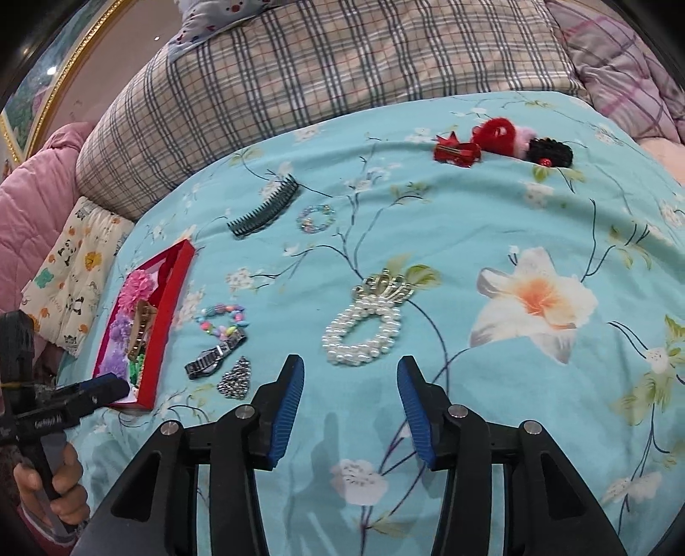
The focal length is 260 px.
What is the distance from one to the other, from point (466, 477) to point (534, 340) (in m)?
0.11

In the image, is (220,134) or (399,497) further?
(220,134)

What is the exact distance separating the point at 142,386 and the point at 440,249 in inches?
13.38

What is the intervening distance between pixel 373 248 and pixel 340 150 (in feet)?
0.65

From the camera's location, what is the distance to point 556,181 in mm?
176

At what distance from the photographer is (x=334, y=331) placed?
194 millimetres

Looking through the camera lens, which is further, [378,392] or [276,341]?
[276,341]

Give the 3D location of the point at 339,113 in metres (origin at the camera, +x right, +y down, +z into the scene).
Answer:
(-0.014, -0.337, 0.415)

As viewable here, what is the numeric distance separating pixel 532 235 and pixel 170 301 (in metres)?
0.42

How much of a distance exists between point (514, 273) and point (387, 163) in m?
0.21

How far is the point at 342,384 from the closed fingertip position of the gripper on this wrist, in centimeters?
4.8

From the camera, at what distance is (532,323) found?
132 millimetres

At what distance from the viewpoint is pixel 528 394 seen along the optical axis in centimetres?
10.2

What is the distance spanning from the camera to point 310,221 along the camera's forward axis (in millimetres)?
316

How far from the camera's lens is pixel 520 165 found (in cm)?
20.7

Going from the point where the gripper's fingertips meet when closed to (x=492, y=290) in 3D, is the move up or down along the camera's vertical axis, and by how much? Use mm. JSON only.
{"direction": "up", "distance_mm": 38}

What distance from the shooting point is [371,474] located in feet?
0.42

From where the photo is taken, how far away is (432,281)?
0.612 feet

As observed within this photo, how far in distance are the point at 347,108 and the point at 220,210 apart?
29.7 cm

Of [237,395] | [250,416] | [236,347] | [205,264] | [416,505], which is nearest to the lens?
[250,416]

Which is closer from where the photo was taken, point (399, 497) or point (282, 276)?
point (399, 497)

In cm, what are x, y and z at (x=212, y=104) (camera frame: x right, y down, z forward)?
(-26.2, -36.8, 36.8)

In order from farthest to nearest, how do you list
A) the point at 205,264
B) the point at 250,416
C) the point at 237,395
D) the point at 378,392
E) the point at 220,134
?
the point at 220,134 > the point at 205,264 > the point at 237,395 > the point at 378,392 > the point at 250,416

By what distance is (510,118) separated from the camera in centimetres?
26.6

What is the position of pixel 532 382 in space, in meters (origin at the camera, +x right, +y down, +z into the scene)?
(0.096, 0.046, 0.105)

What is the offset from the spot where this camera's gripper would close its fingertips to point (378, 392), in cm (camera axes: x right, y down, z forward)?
(1.9, 2.5, 2.6)

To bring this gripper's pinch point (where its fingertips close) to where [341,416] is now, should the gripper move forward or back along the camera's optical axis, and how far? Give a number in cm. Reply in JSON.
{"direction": "forward", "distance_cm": 2.8}
